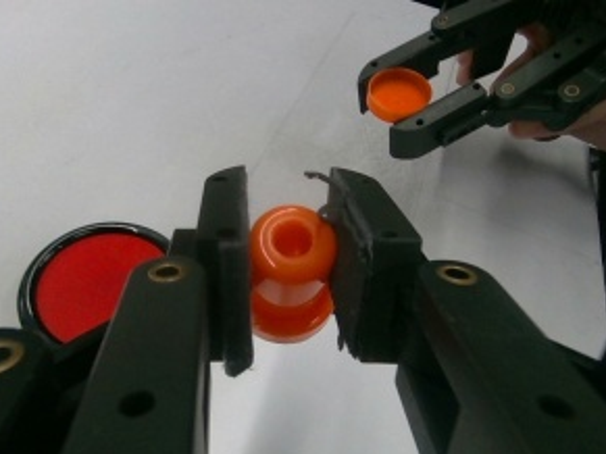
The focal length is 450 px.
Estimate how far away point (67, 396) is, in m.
0.064
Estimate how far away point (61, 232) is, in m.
0.210
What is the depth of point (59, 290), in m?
0.179
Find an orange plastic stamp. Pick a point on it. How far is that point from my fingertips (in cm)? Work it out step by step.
Where the fingertips would meet: at (276, 230), depth: about 10.8 cm
Orange plastic stamp: at (290, 234), depth: about 9.9 cm
Forward = object depth - fingertip depth = 9.9 - 10.8 = -0.9 cm
Right of the fingertips: about 0.3 cm
Down from the fingertips: about 0.1 cm
Straight-line distance = sqrt(forward^2 + right^2 + down^2) = sqrt((-0.9)^2 + 0.3^2 + 0.1^2) = 1.0 cm
